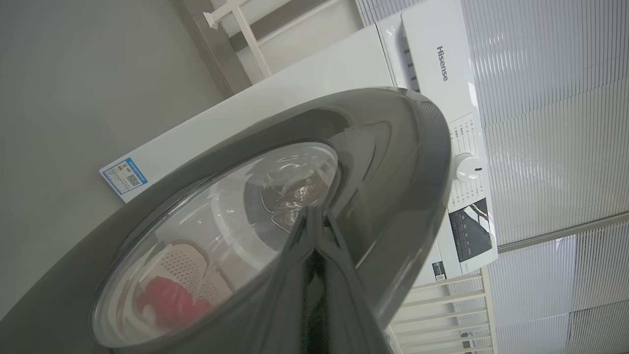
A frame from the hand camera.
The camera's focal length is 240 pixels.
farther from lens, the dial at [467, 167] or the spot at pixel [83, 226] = The spot at pixel [83, 226].
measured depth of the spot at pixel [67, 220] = 47 cm.
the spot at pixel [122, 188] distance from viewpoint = 50 cm.
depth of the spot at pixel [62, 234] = 46 cm.
